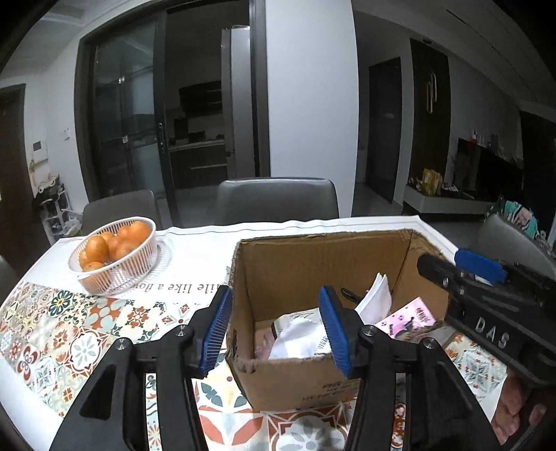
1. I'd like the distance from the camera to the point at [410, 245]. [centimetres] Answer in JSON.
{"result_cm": 25.2}
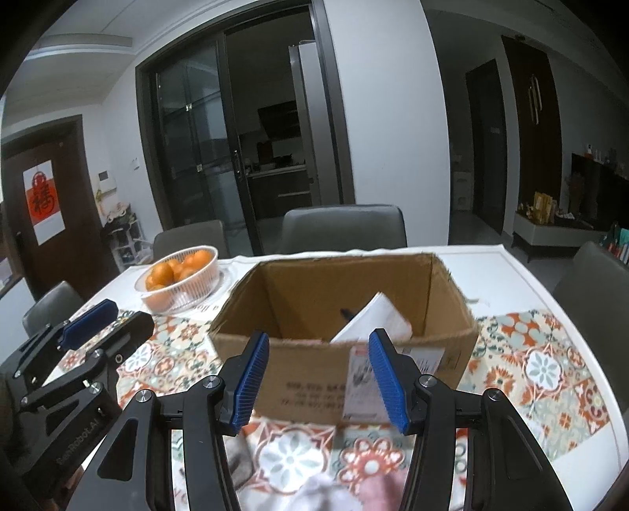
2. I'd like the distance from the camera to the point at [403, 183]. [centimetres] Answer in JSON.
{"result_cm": 127.5}
